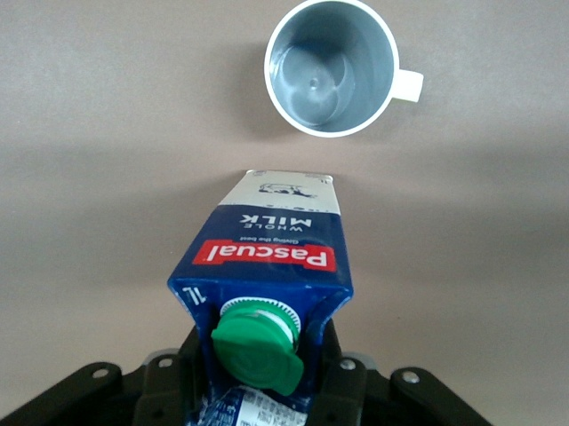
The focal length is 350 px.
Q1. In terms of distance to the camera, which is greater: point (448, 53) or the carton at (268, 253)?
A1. point (448, 53)

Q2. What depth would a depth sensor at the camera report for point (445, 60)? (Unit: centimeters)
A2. 30.0 cm

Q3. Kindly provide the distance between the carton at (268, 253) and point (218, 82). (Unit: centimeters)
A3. 21.0 cm

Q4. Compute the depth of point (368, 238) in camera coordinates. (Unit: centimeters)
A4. 34.4 cm

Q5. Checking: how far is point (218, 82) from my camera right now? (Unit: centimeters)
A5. 29.9 cm

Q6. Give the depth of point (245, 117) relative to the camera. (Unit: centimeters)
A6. 30.8 cm

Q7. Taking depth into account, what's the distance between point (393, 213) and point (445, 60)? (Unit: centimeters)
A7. 14.4 cm

